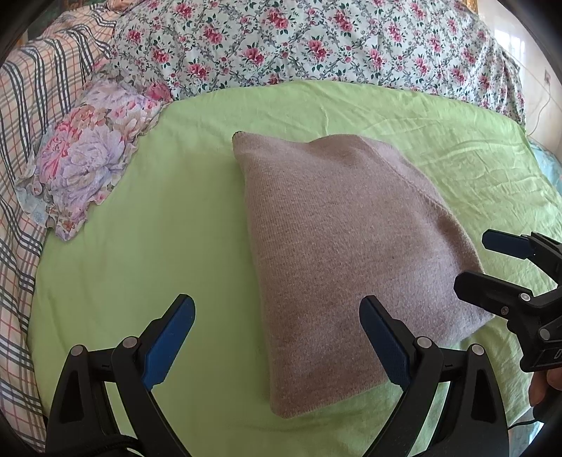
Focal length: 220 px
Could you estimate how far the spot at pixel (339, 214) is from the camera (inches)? 7.5 in.
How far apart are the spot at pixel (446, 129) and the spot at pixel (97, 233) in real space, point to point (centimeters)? 78.5 cm.
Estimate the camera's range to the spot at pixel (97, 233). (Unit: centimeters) 29.7 cm.
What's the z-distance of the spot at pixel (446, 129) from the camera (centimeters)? 36.1 cm.
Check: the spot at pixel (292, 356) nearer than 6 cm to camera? No.
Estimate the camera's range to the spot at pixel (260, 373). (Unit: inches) 6.7 in.
